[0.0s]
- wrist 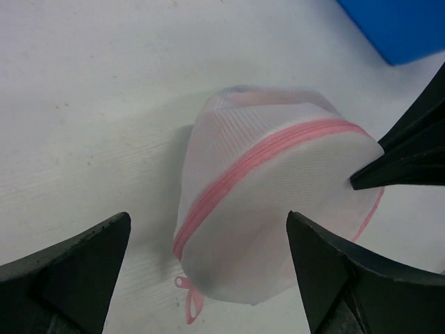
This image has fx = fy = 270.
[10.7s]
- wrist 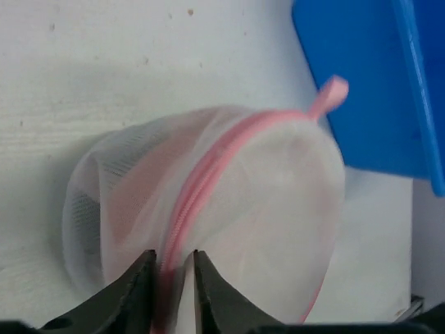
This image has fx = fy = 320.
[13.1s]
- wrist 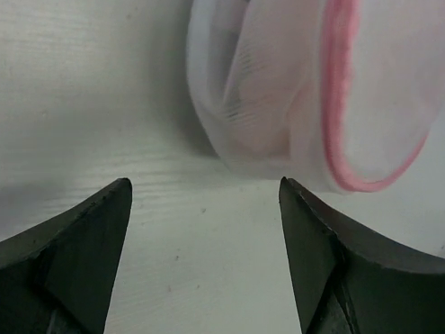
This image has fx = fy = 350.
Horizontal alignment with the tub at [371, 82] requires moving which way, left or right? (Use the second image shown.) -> Right.
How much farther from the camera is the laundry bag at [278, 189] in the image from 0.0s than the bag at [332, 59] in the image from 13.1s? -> 2.9 cm.
